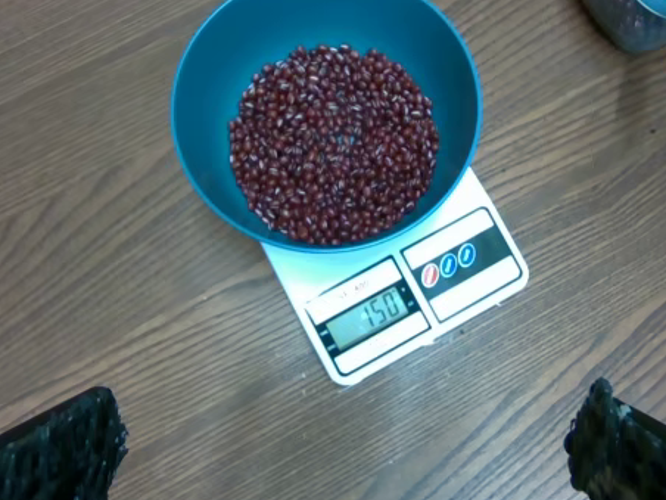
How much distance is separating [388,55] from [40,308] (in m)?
0.299

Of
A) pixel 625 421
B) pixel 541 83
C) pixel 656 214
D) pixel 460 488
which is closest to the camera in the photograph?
pixel 625 421

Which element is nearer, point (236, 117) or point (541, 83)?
point (236, 117)

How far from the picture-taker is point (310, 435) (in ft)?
1.049

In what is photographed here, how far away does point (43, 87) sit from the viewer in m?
0.383

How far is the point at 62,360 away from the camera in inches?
13.29

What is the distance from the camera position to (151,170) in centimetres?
36.4

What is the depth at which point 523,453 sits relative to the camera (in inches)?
12.26

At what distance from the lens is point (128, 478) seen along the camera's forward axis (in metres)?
0.319

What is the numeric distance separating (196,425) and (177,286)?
0.095 m

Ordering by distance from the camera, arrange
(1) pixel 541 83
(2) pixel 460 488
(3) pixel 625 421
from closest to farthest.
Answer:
1. (3) pixel 625 421
2. (2) pixel 460 488
3. (1) pixel 541 83

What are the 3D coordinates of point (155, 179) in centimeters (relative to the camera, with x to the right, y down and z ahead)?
(-13.2, -5.3, 36.3)

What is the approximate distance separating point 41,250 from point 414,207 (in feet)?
0.885

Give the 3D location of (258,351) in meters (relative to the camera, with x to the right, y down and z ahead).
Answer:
(-0.051, 0.070, 0.333)

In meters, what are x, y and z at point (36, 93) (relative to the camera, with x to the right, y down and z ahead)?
(-0.232, -0.123, 0.382)

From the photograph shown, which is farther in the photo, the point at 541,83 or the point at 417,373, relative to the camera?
the point at 541,83

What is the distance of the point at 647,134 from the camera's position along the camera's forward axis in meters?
0.353

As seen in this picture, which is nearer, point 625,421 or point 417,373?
point 625,421

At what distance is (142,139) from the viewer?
37.0cm

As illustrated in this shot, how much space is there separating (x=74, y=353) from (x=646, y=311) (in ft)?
1.316

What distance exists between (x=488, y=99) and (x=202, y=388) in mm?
299

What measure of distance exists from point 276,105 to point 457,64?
0.383 ft

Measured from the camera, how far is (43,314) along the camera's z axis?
345 mm
